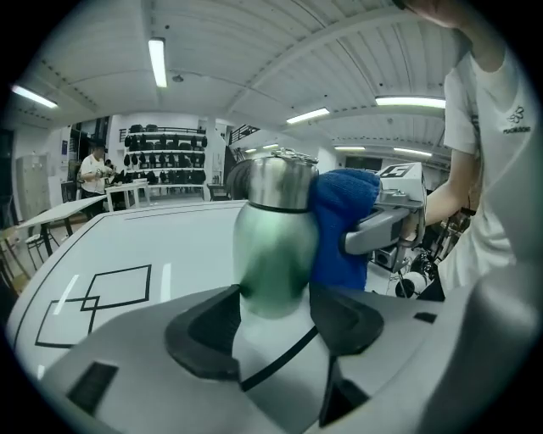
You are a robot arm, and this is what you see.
estimated depth of the spot at (349, 243) (millimetres) = 103
the spot at (162, 148) distance from viewpoint (millimetres) = 2151
the spot at (365, 161) z-depth (millimetres) = 4217
the spot at (372, 280) depth from viewpoint (millimetres) = 151
depth excess of the spot at (168, 235) over the spot at (187, 264) (millimetres) = 63
